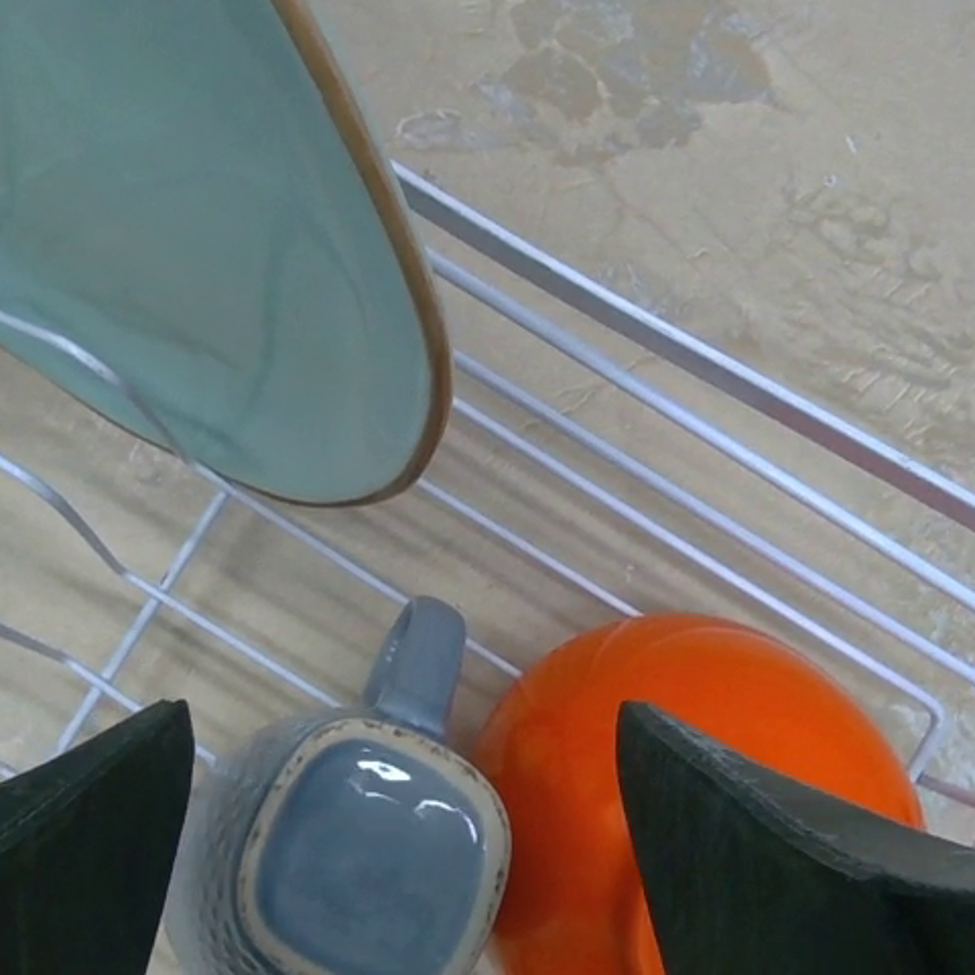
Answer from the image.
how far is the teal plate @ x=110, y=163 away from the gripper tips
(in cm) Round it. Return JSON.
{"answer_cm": 11}
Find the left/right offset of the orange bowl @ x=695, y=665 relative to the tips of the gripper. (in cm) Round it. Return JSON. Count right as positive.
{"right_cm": 6}
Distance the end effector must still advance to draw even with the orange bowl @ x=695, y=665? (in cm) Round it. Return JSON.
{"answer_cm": 3}
